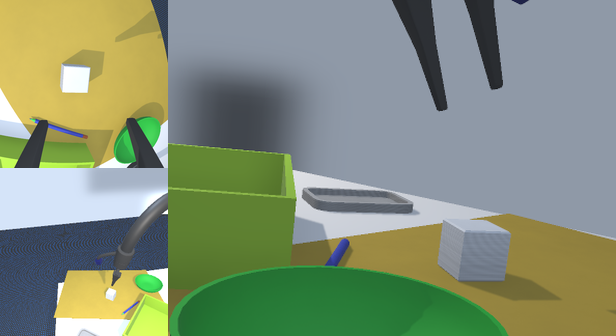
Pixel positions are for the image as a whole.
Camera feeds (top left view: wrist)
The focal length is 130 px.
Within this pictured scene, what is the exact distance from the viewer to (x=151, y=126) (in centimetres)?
31.8

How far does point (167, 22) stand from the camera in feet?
4.030

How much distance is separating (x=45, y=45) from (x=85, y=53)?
7.4cm

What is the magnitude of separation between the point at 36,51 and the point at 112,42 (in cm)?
14.2

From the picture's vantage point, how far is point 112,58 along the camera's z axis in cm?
25.5

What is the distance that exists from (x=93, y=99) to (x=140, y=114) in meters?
0.140

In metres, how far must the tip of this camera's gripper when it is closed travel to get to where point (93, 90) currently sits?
0.152

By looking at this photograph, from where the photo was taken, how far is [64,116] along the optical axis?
257 millimetres

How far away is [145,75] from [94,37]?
0.150 meters

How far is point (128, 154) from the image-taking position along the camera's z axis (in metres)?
0.320

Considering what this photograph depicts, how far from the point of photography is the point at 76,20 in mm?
219

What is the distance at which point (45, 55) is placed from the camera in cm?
22.0

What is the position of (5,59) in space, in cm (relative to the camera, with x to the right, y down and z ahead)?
(-13.7, -4.2, 20.2)

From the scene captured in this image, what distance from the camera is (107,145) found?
30.8 cm

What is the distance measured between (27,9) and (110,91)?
0.732 ft

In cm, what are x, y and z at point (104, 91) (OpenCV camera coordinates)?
(4.1, 1.5, 26.8)

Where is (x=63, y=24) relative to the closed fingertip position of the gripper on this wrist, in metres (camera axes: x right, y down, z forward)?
(-0.039, -0.136, 0.104)

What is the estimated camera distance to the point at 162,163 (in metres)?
0.440

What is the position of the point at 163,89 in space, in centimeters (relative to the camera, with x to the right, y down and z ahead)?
(21.7, 1.6, 31.9)

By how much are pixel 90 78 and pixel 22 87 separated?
12.8 cm

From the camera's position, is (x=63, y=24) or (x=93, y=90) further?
(x=93, y=90)
